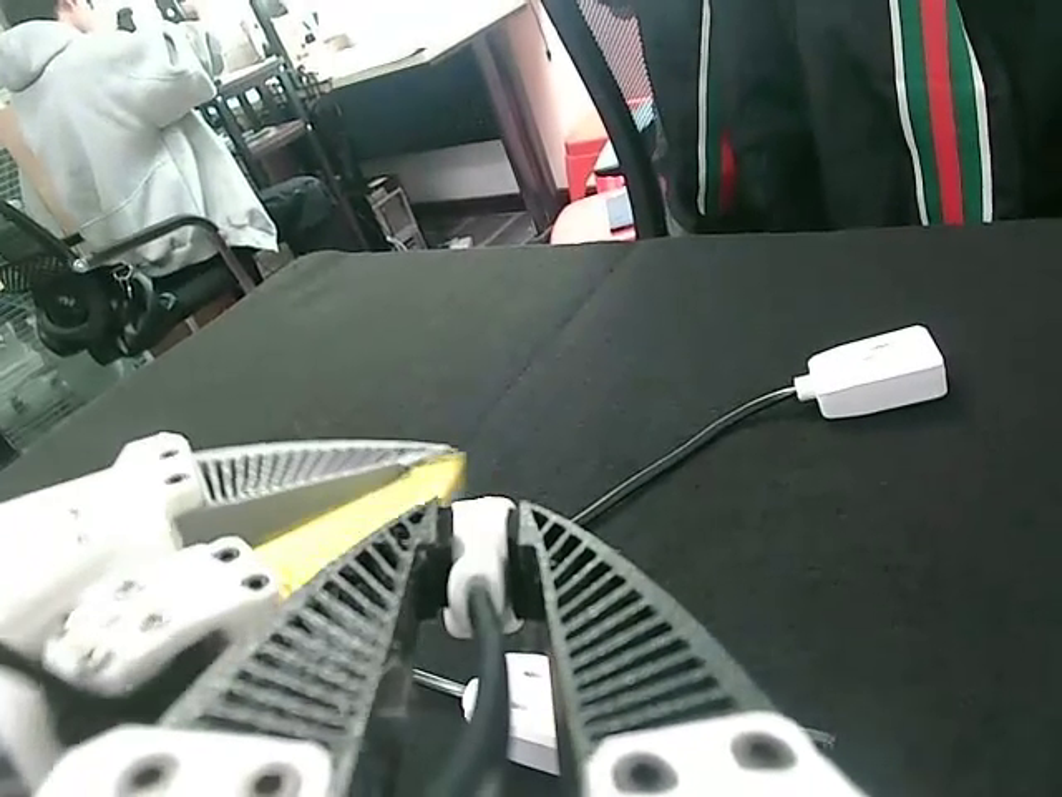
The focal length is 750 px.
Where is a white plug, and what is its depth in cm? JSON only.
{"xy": [886, 372], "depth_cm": 29.7}
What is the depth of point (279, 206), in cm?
183.9
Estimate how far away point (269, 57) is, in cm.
207.9
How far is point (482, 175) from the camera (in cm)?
240.7
